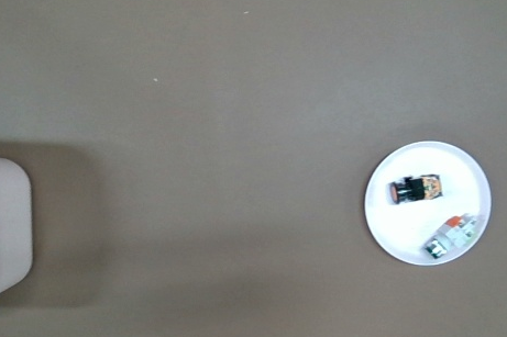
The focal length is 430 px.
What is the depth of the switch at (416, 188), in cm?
62.8
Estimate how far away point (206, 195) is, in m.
0.649
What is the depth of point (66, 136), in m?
0.645
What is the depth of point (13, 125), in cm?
64.4
